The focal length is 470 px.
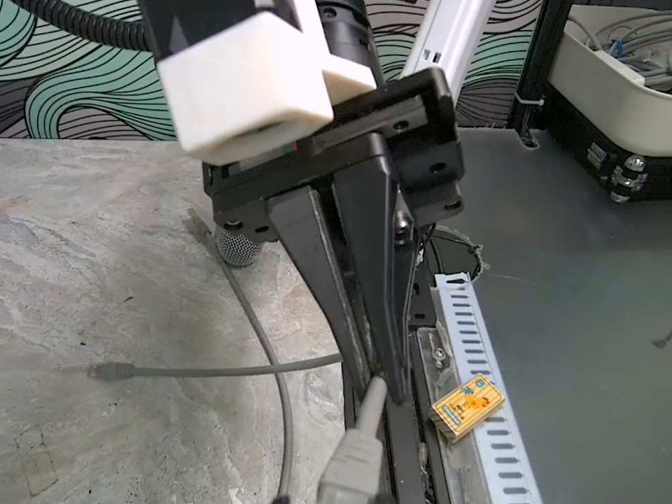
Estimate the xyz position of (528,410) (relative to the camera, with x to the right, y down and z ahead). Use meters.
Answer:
(0.167, 0.129, 0.415)

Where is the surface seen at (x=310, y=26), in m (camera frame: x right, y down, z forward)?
(-0.007, -0.054, 0.120)

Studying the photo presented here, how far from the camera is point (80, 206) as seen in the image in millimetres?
583

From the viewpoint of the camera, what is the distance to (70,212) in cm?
57.3

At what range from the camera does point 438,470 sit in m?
0.374

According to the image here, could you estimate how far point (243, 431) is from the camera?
390mm

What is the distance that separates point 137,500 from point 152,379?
9.7cm

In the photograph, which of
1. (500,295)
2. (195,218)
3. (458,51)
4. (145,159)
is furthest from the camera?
(145,159)

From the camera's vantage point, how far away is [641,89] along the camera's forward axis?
1.780ft

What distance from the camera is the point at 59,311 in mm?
467

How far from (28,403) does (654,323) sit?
599 mm

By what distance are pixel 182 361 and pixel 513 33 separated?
62.3cm

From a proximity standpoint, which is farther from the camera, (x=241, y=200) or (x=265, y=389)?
(x=265, y=389)

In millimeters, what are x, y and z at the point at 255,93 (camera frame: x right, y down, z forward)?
(-17, -32, 101)

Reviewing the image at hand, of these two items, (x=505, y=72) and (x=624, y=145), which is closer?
(x=624, y=145)

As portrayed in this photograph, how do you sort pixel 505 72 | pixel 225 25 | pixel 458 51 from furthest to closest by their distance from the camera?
pixel 505 72, pixel 458 51, pixel 225 25

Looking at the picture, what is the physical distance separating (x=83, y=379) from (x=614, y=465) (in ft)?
1.478

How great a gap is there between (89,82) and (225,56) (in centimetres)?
74.1

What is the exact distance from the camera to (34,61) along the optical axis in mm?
690

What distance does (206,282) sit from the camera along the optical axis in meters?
0.503

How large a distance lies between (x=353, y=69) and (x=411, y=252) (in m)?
0.077

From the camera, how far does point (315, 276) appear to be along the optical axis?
0.169 meters
